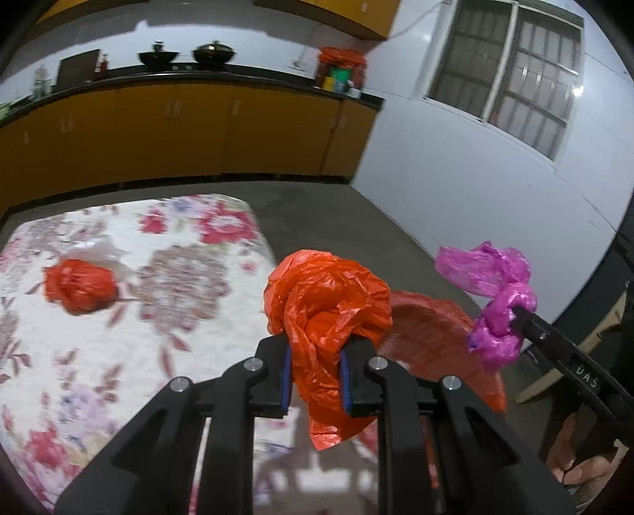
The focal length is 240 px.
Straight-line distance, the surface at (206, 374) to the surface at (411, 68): 2.12 m.
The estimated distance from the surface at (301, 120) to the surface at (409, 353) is 1.63 m.
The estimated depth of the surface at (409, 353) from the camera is 0.41 m.
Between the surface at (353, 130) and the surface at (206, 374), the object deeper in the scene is the surface at (353, 130).
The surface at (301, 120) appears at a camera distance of 1.52 m.
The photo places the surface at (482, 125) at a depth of 1.08 m.
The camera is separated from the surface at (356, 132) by 1.78 m.
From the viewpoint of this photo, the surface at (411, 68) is 1.34 m away.
